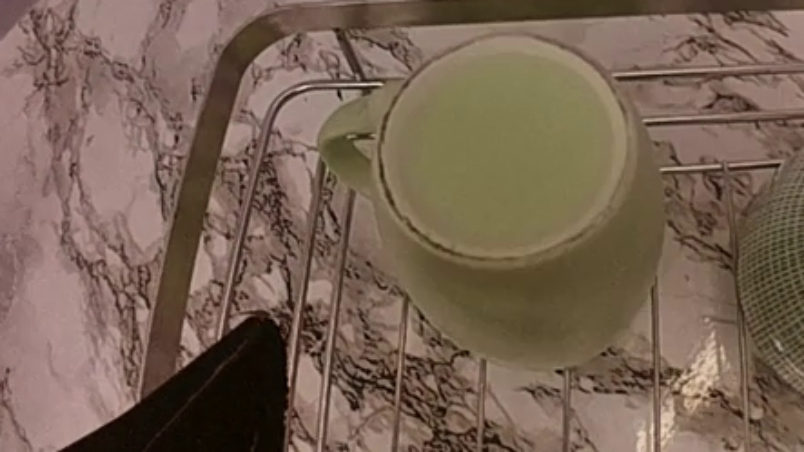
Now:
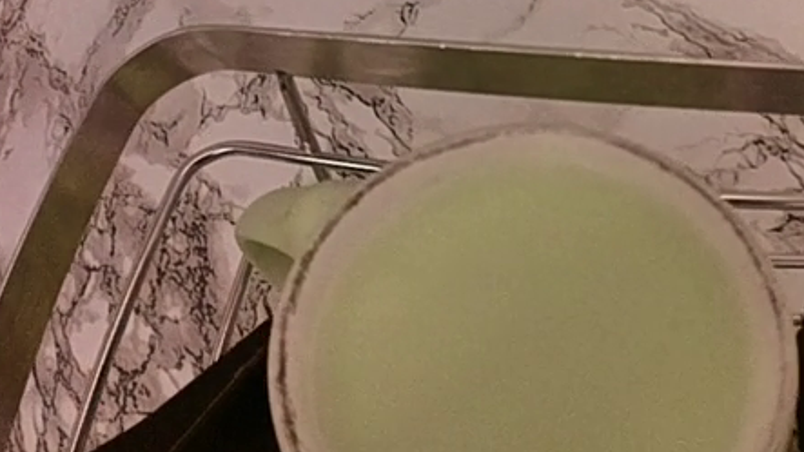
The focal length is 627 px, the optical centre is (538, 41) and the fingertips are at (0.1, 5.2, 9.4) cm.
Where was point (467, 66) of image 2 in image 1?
[459, 7]
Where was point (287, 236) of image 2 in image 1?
[367, 118]
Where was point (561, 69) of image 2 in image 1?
[532, 2]
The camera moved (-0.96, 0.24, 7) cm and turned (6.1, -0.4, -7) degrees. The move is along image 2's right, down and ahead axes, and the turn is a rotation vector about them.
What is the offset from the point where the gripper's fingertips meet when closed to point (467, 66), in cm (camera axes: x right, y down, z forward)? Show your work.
Same point in image 1: (459, 7)
Lens distortion: small
Corrected for the turn = (459, 7) rotated by (-6.1, 0.4, 7) degrees = (464, 65)
Parallax in x = 464 − 467 = -3 px, too small to triangulate
Depth by eye ≈ 11.1 cm
Right of the camera = (x − centre x) × depth ÷ focal length = (467 − 538) × 11.1 ÷ 627 = -1.3 cm
Down from the camera = (y − centre y) × depth ÷ focal length = (66 − 41) × 11.1 ÷ 627 = 0.4 cm
Offset = (right, down, depth) − fingertips = (-1.3, 0.4, 11.1) − (0.1, 5.2, 9.4) = (-1.4, -4.8, 1.7) cm
Between the fingers? no
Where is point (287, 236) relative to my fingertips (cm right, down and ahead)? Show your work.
Same point in image 1: (367, 118)
Lens distortion: too large to triangulate
Depth by eye ≈ 10.1 cm
Right of the camera ≈ -4.4 cm
Down from the camera ≈ 3.5 cm
Offset = (right, down, depth) − fingertips = (-4.4, 3.5, 10.1) − (0.1, 5.2, 9.4) = (-4.5, -1.7, 0.7) cm
Between the fingers? maybe
